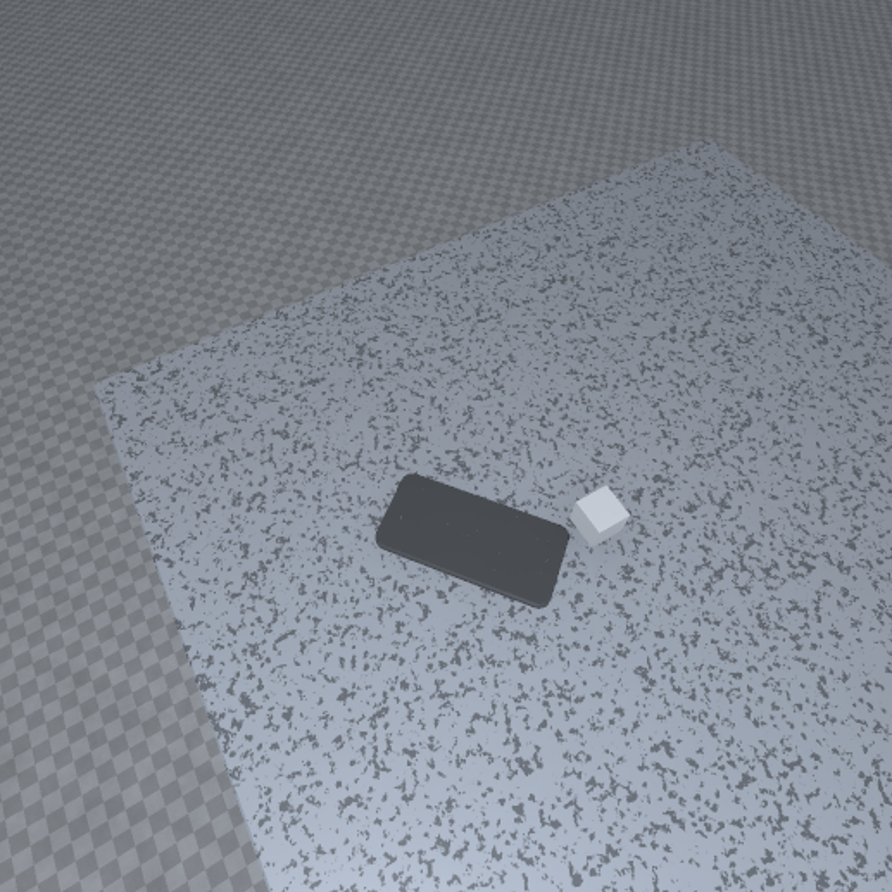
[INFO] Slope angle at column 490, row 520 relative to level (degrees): 0 deg
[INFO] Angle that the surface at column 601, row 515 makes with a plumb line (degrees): 89 deg
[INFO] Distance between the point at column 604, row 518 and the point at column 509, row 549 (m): 0.080 m
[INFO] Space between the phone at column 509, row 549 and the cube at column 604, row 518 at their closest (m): 0.011 m
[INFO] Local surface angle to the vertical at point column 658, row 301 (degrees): 90 deg
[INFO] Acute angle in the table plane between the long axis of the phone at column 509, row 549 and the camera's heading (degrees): 69 deg
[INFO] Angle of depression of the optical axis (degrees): 59 deg
